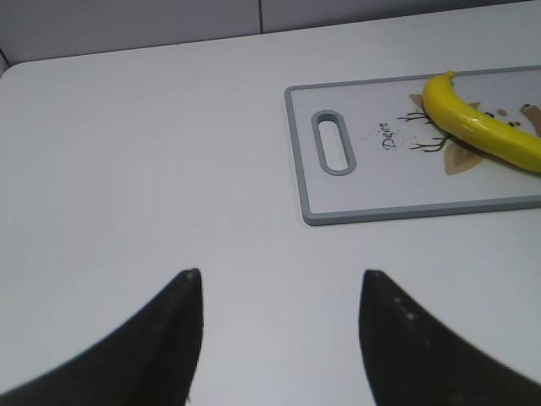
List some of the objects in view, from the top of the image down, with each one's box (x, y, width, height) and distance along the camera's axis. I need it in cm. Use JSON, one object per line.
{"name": "gray cutting board", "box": [286, 67, 255, 158], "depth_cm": 46.0}
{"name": "yellow banana", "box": [423, 71, 118, 102], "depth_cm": 44.1}

